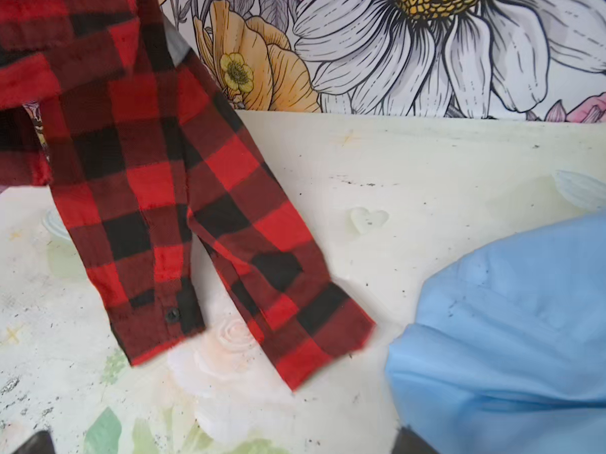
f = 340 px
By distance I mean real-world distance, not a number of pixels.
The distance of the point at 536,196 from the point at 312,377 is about 9.4 inches.
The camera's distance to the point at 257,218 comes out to 11.0 inches.
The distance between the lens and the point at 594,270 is 8.1 inches.
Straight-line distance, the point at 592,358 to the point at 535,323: 1.0 inches.
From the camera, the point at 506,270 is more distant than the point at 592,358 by 1.5 inches.
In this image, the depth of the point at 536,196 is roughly 13.3 inches.
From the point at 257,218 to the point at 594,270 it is 7.7 inches.
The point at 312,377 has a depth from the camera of 9.5 inches.
